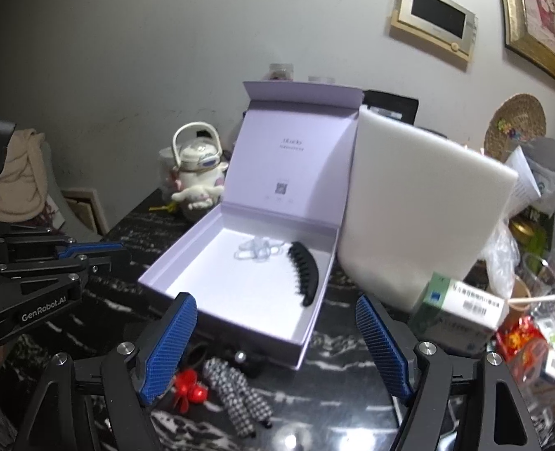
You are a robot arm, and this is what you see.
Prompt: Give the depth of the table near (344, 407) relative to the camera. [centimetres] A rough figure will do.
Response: 22 cm.

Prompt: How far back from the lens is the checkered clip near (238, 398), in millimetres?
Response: 211 mm.

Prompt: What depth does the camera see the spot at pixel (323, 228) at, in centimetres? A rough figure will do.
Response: 41 cm.

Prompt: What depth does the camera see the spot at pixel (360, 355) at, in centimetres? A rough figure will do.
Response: 28 cm.

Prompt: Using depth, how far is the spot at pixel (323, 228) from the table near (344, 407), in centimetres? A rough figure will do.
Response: 27 cm.

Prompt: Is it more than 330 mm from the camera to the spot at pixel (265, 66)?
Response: Yep.

